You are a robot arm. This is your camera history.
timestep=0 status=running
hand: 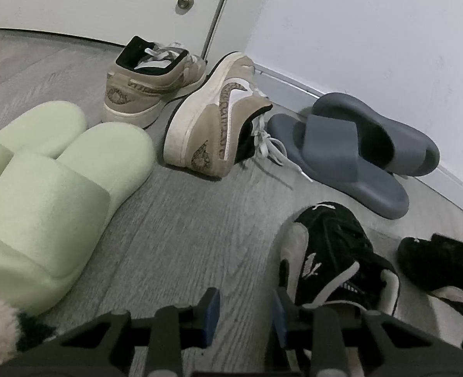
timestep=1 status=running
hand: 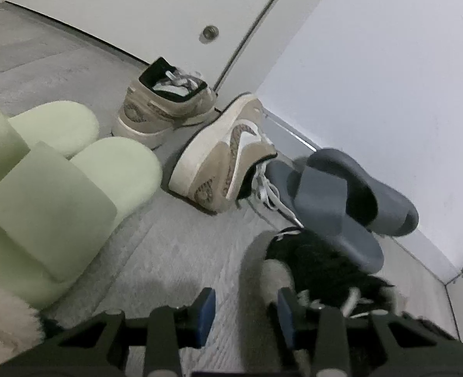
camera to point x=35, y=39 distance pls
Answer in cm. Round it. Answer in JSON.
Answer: {"estimate_cm": 47}
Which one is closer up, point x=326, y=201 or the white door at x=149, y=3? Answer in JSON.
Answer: {"estimate": "point x=326, y=201"}
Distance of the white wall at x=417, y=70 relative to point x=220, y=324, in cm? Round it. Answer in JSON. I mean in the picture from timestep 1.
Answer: {"estimate_cm": 54}
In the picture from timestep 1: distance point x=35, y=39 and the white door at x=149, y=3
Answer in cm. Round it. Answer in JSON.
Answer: {"estimate_cm": 27}
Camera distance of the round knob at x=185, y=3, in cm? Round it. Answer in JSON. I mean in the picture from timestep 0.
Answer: {"estimate_cm": 46}
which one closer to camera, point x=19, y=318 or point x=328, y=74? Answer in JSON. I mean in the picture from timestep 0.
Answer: {"estimate": "point x=19, y=318"}
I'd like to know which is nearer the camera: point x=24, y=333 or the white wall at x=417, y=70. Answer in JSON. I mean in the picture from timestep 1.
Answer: {"estimate": "point x=24, y=333"}
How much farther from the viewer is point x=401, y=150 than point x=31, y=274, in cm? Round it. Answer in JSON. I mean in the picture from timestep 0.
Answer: {"estimate_cm": 27}
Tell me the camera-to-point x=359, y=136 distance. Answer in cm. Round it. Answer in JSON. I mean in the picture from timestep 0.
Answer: {"estimate_cm": 46}
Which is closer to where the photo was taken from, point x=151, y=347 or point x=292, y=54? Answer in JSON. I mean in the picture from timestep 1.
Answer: {"estimate": "point x=151, y=347"}
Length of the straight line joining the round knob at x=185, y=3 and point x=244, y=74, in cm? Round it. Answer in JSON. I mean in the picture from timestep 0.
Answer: {"estimate_cm": 23}
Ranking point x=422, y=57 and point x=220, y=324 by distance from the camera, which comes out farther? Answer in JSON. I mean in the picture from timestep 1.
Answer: {"estimate": "point x=422, y=57"}
